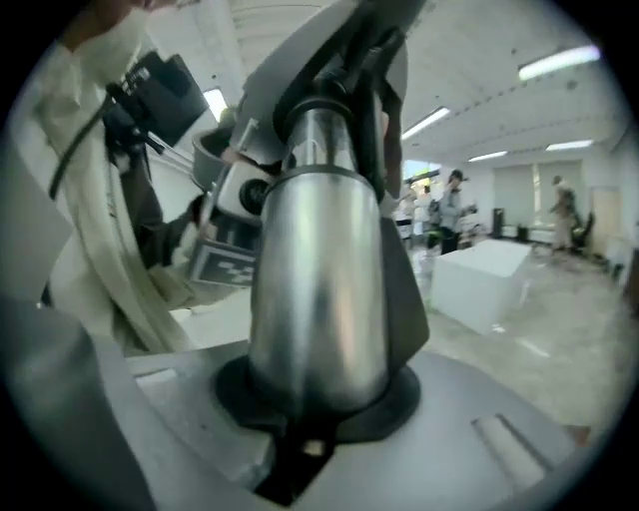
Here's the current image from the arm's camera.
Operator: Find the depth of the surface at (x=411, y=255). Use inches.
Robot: 128.8
